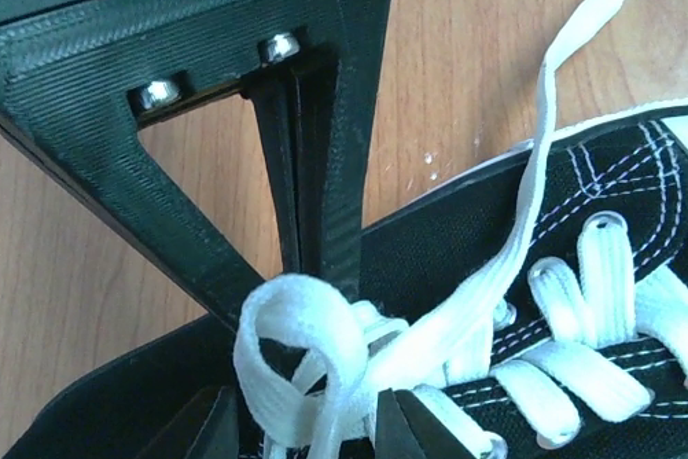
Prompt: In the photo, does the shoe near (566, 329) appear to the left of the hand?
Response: No

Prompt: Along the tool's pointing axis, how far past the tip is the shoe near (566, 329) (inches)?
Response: 1.0 in ahead.

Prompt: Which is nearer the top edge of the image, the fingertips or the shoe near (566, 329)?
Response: The shoe near (566, 329) is closer to the top edge than the fingertips.

